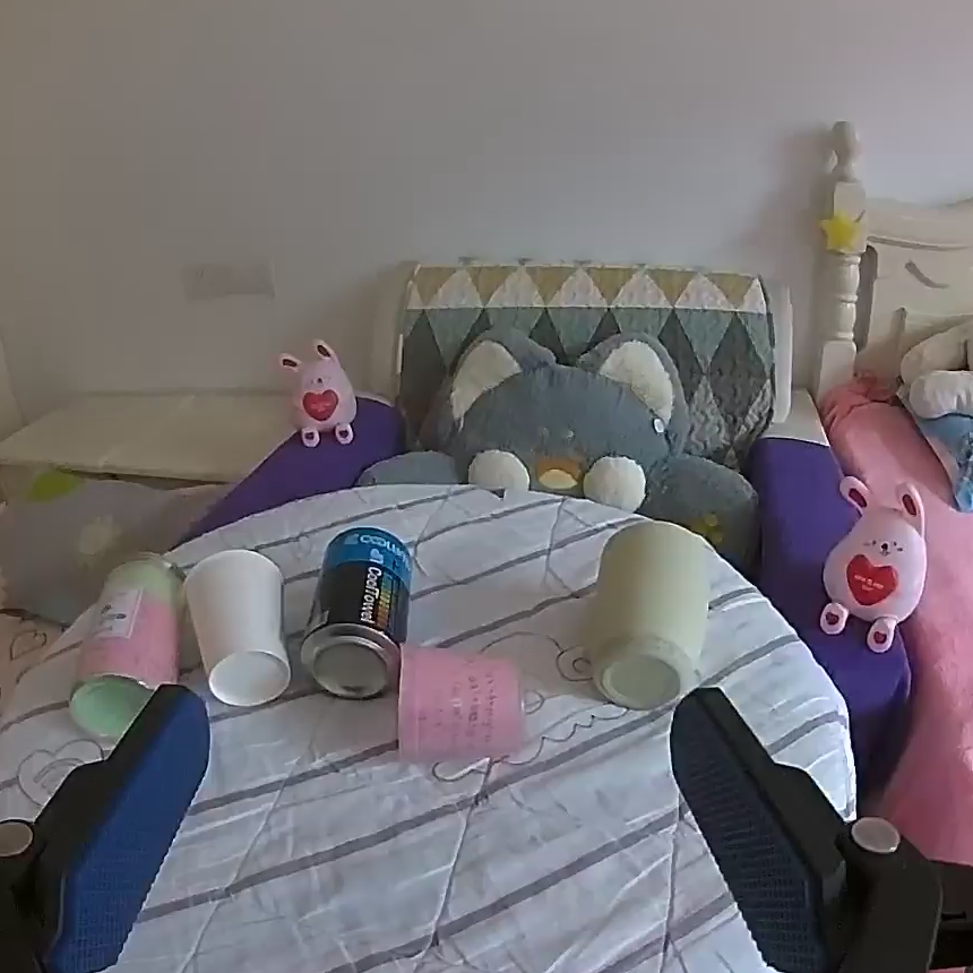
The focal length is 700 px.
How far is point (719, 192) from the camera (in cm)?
109.2
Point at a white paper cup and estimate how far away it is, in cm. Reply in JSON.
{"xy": [232, 588], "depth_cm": 43.3}
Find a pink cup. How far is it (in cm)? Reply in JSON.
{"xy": [458, 706], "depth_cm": 35.2}
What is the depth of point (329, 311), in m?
1.467
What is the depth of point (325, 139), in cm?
127.2
